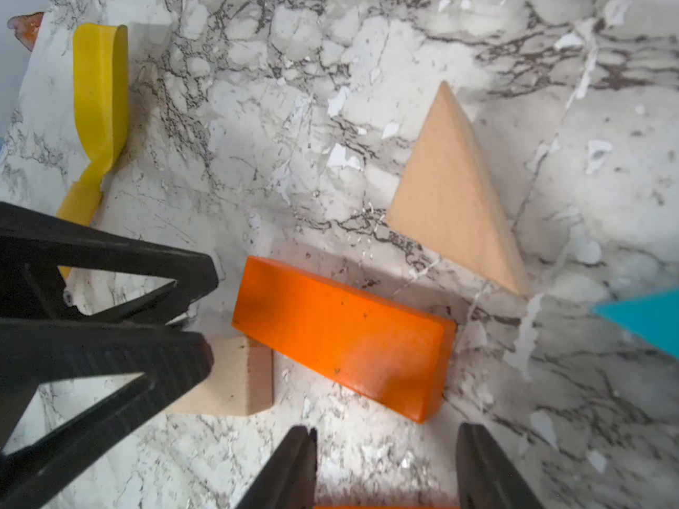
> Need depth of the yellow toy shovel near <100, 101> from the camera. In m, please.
0.212
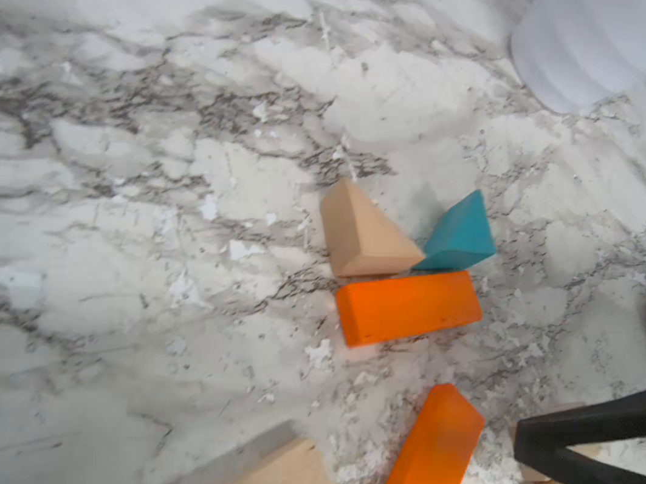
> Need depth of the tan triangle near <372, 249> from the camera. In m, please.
0.195
